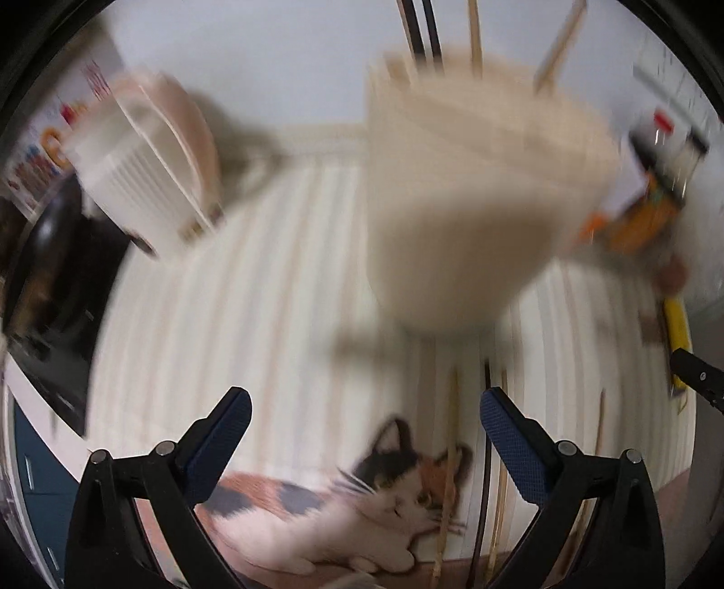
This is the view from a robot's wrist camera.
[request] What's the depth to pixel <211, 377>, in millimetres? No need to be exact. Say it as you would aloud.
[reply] two hundred fifty-seven millimetres
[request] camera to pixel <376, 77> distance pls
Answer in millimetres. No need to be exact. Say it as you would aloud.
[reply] ninety-seven millimetres
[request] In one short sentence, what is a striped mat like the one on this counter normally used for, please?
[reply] It is normally used to protect the surface beneath it.
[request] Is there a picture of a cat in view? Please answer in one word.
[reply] Yes
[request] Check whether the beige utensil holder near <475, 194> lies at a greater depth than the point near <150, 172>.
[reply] nope
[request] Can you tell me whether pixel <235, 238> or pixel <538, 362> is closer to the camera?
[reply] pixel <538, 362>
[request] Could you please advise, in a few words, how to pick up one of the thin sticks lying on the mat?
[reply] Grip gently around its middle.
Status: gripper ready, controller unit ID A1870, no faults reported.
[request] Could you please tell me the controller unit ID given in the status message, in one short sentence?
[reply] The controller unit ID is A1870.
